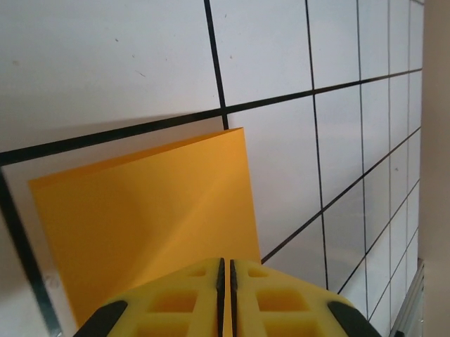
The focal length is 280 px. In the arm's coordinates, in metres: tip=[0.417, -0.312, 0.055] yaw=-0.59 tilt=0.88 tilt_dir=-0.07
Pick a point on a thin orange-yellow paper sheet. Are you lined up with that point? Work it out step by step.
Thin orange-yellow paper sheet: pixel (130, 219)
Going straight down, the gripper lands at: (172, 249)
Offset right in the image ~ -0.019 m
Offset up in the image ~ 0.016 m
Image right, in the arm's axes = (cos(yaw), sin(yaw)) = (cos(-0.59), sin(-0.59)) = (0.831, -0.556)
Image up, in the arm's axes = (-sin(yaw), cos(yaw)) = (0.556, 0.831)
Move = offset right * image right + offset up * image up = -0.019 * (0.831, -0.556) + 0.016 * (0.556, 0.831) = (-0.007, 0.024) m
Target = tip + move = (0.417, -0.312) + (-0.007, 0.024) = (0.410, -0.288) m
Distance to move = sqrt((-0.007)**2 + 0.024**2) = 0.025 m
Lined up (within 0.02 m)? 0.025 >= 0.02, so no
